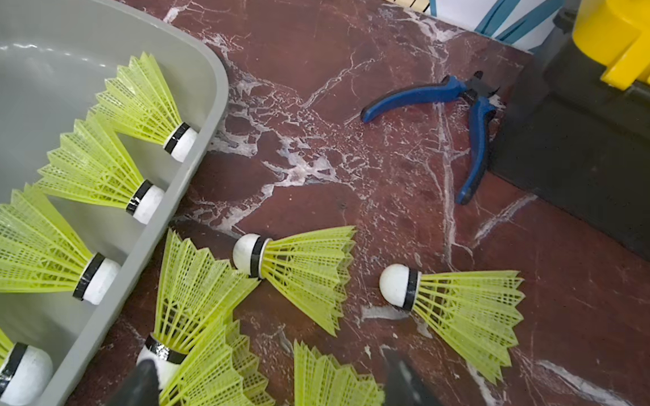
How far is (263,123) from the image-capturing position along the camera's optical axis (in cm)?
33.4

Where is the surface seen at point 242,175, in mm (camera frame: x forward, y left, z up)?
(305, 69, 22)

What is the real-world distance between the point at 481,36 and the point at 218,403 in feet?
1.480

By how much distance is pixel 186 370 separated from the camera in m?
0.204

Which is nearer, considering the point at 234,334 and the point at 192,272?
the point at 192,272

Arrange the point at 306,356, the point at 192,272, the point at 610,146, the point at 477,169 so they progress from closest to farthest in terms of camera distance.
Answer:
the point at 192,272 < the point at 306,356 < the point at 610,146 < the point at 477,169

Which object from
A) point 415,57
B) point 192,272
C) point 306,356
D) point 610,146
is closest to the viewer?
point 192,272

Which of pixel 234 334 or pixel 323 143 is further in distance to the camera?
pixel 323 143

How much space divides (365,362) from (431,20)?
370mm

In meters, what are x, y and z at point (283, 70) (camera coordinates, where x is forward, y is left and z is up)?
(0.370, 0.043, 0.124)

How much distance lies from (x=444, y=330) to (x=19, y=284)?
25.4 centimetres

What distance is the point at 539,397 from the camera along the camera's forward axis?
0.934 feet

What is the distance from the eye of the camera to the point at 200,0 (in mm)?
392

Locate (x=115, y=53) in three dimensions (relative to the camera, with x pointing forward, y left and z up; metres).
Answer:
(0.303, 0.184, 0.122)

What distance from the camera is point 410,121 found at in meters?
0.374

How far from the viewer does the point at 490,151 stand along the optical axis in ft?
1.184

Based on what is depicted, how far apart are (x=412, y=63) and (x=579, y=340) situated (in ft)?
0.867

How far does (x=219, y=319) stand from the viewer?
0.707ft

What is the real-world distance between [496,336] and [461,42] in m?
0.323

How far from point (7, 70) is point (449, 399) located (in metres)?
0.420

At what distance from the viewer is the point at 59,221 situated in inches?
8.73

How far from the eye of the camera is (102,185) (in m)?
0.236
